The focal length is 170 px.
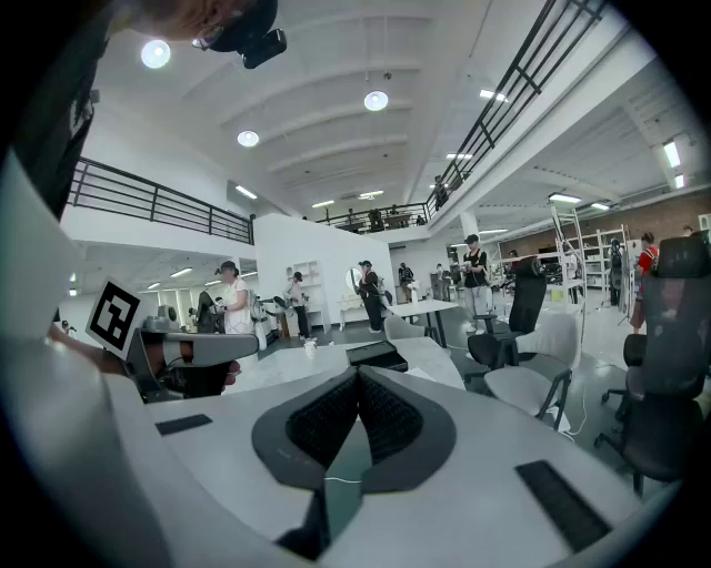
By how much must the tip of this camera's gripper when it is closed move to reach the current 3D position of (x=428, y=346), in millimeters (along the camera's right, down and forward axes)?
(416, 309, 809)

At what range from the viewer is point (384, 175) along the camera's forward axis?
6.559 meters

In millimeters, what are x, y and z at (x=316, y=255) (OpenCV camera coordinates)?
(-1164, -809, 4436)

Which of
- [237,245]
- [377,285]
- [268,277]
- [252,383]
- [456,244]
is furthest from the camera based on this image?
[456,244]

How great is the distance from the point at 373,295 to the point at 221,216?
4520 millimetres

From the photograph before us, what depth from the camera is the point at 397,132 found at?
179.46 inches

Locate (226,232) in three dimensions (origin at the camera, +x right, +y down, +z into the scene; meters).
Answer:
(-3.668, -1.469, 3.810)

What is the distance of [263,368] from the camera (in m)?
0.919

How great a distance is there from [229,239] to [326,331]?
3560 mm

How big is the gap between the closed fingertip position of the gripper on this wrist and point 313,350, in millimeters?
1009

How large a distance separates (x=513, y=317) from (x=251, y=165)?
7.603m

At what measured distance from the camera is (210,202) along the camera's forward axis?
324.3cm

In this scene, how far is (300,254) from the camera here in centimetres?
446.6

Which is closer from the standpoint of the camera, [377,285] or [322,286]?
[377,285]

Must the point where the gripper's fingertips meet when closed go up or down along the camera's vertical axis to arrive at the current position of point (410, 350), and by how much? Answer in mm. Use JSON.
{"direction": "down", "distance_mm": 324}

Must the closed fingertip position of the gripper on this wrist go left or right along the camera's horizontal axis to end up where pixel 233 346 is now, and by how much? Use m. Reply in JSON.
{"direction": "left", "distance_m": 0.118}

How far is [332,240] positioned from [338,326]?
2363 millimetres

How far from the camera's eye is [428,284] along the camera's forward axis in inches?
246.94

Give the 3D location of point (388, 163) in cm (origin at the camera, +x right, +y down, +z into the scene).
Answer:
(120.3, -500.3, 593.4)

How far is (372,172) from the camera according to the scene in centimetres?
632.7

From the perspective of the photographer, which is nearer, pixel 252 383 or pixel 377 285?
pixel 252 383

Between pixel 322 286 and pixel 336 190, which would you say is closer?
pixel 322 286

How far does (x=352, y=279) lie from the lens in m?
4.389

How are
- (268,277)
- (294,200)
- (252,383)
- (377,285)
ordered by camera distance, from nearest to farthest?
(252,383) < (377,285) < (268,277) < (294,200)

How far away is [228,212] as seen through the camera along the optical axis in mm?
3768

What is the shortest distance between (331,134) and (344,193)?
288.4cm

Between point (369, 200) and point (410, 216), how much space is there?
2.373m
